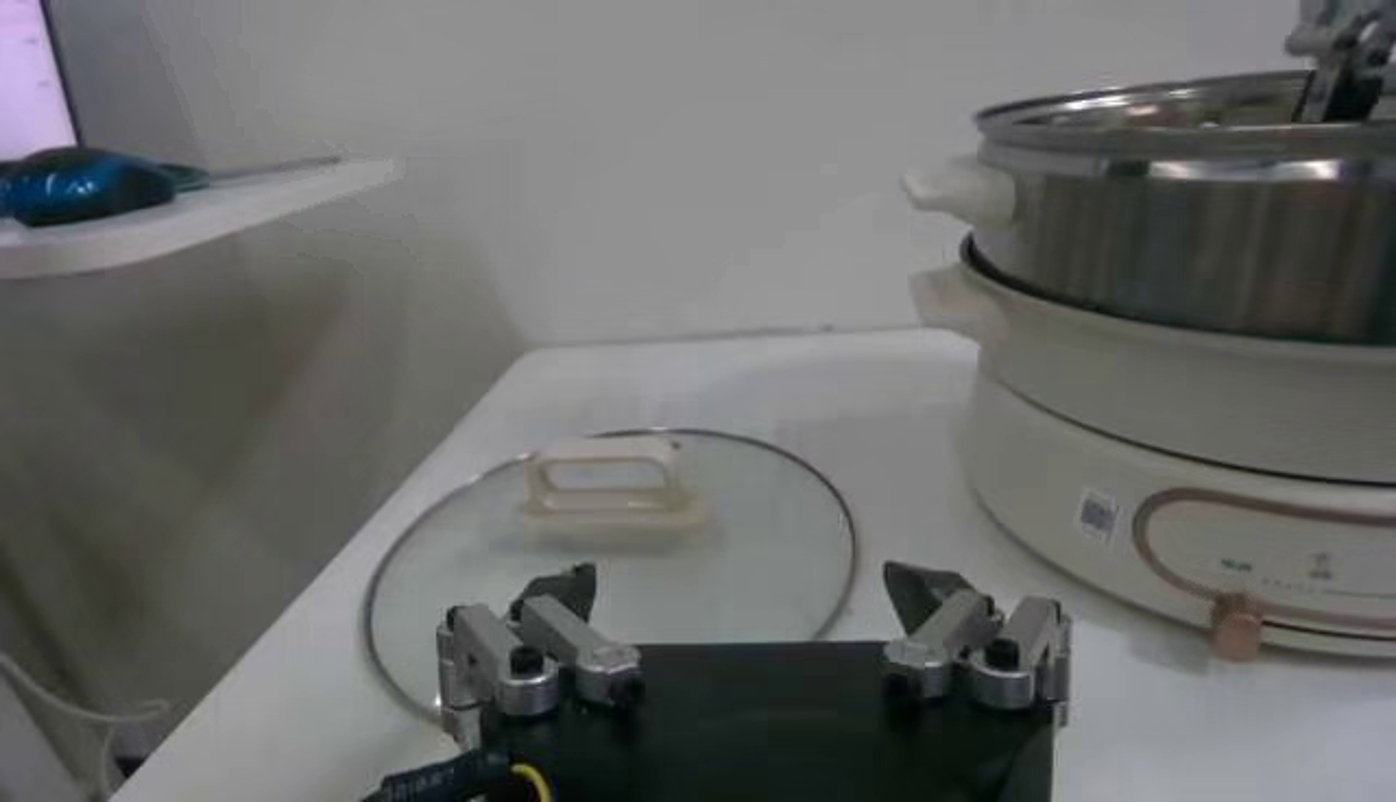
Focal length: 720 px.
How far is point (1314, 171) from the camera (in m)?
0.233
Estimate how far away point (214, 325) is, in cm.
80.4
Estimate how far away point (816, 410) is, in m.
0.578
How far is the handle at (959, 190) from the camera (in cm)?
33.7
